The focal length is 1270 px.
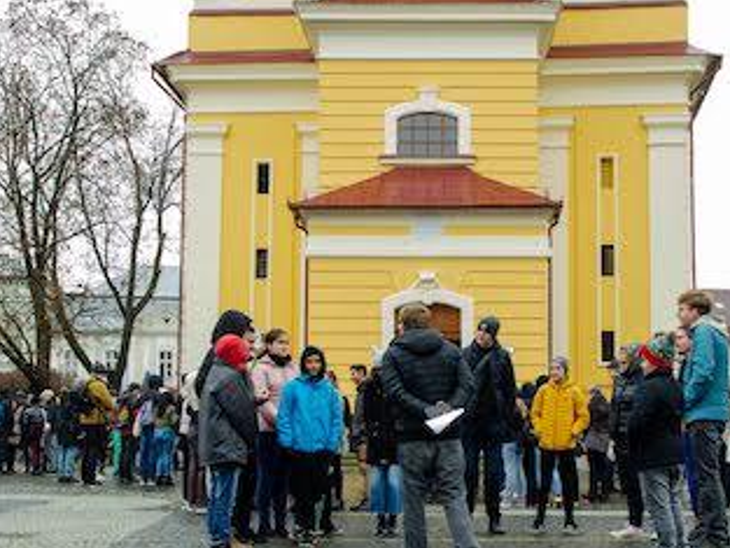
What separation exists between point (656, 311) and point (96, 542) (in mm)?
21004

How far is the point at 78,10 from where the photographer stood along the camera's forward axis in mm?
38497

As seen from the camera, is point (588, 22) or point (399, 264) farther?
point (588, 22)

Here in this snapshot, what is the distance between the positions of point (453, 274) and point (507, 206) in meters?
1.74

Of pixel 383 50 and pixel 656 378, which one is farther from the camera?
pixel 383 50

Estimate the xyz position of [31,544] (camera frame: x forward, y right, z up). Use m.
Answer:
(10.74, -2.83, -2.29)

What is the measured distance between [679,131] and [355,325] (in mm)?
9992

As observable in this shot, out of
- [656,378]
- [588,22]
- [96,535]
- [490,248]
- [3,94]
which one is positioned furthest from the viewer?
[3,94]

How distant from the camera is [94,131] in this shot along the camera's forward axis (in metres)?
39.4

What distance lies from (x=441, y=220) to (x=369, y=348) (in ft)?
9.82

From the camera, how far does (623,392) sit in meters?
13.1

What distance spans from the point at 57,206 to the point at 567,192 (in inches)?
666

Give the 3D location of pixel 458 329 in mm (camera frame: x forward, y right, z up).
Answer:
(25926, 1910, -1144)

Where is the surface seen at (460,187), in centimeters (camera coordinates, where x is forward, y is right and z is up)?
(2680, 201, 180)

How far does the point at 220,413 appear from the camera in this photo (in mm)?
9595

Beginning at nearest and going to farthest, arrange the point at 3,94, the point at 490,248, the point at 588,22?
the point at 490,248 < the point at 588,22 < the point at 3,94

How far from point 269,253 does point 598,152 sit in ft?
27.4

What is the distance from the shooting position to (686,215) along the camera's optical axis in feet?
99.0

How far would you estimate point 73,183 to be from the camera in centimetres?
4021

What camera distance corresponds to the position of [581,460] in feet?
70.7

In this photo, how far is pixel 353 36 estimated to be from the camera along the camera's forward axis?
94.3ft

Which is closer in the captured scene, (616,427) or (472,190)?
(616,427)

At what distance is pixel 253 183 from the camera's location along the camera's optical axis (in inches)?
1244
